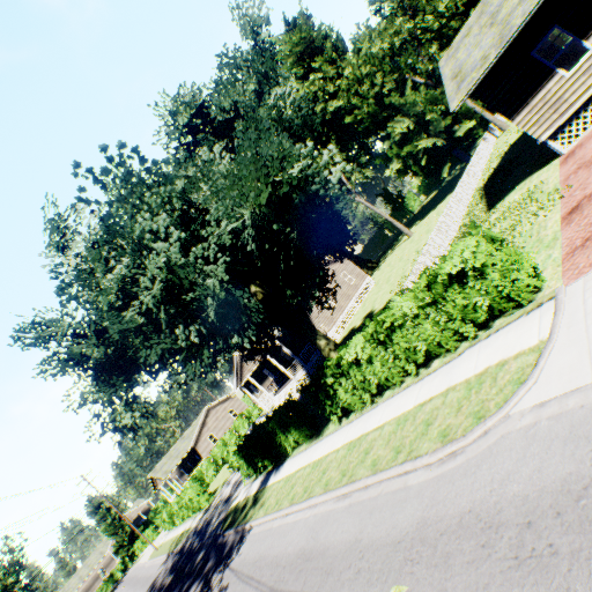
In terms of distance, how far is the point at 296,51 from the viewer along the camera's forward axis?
38.2 metres

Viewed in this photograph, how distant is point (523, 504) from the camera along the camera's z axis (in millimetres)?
5546

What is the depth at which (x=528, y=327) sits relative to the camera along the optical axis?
329 inches

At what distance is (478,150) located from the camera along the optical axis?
3284 cm

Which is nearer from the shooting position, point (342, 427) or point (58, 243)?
point (58, 243)

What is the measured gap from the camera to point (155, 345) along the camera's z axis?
38.4 ft

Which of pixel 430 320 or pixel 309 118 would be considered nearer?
pixel 430 320

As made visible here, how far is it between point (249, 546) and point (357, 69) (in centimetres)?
4152

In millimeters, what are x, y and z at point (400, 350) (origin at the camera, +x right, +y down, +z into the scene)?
(3158, 1641, 11722)

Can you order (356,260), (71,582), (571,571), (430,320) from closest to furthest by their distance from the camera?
(571,571) < (430,320) < (356,260) < (71,582)

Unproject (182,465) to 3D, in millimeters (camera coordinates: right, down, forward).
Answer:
(-19109, 27875, 61993)

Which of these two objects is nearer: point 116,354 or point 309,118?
point 116,354

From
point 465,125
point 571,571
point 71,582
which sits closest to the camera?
point 571,571

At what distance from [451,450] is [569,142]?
574 inches

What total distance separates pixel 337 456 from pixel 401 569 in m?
6.40

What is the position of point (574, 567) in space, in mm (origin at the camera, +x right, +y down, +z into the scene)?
(3005, 2933, 4444)

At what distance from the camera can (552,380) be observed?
6.74 meters

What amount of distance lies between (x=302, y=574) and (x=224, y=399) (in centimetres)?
5260

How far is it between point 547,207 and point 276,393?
3074cm

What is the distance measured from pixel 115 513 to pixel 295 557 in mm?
65778

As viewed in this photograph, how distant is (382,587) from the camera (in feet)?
22.5

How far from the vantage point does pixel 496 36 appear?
13.8 meters

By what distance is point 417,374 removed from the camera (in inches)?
484
